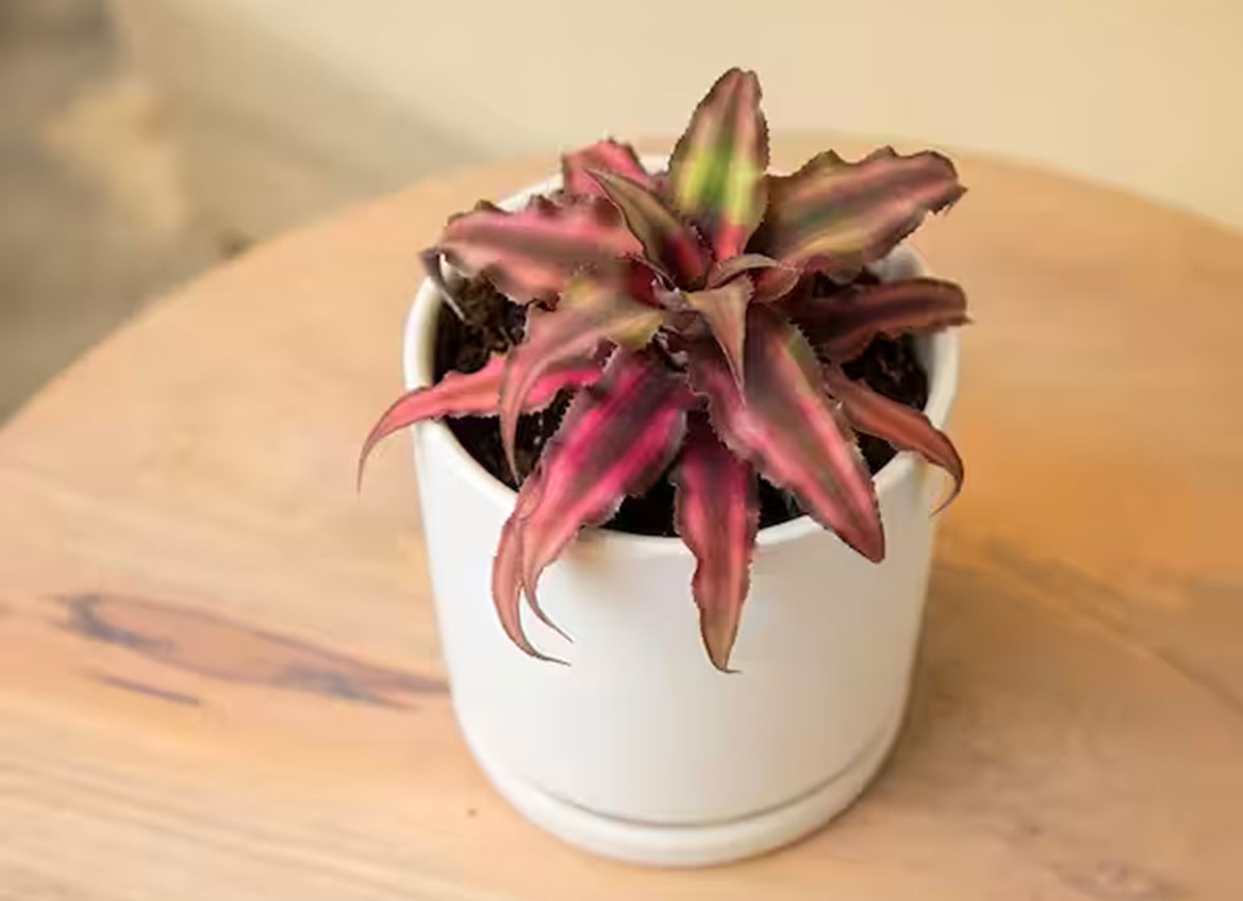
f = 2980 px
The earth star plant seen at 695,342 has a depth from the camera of 25.8 in.
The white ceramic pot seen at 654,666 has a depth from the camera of 26.7 in.
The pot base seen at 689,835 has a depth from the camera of 28.8 in.
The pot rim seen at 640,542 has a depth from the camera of 25.8 in.
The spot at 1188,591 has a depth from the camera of 31.3 in.
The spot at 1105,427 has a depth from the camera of 33.0 in.
